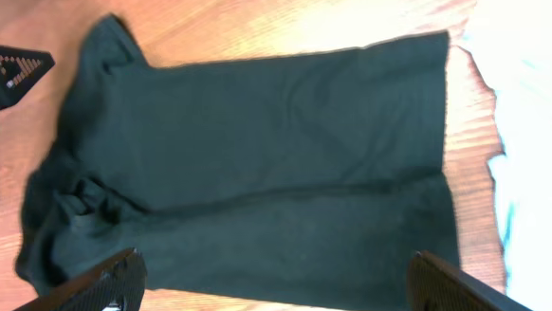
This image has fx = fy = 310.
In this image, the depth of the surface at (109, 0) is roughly 455 millimeters.
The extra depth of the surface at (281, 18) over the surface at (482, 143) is 68 millimeters.
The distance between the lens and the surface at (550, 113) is 269 millimeters.
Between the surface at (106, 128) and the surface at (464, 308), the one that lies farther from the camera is the surface at (106, 128).
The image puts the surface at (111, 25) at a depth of 435 millimeters.
